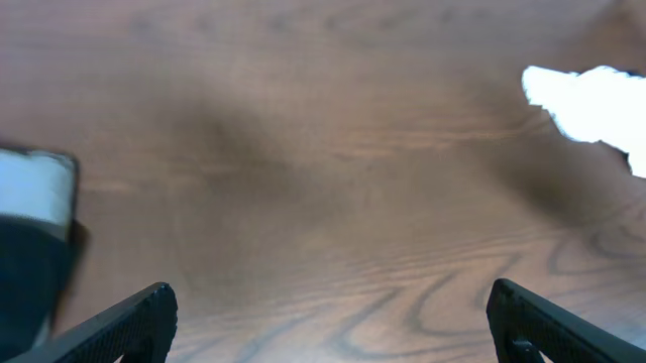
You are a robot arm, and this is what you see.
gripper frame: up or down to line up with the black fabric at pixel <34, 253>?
Move down.

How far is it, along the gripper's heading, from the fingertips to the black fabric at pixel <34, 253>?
154 mm or so.

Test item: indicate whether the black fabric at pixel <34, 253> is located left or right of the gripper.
Should be left.

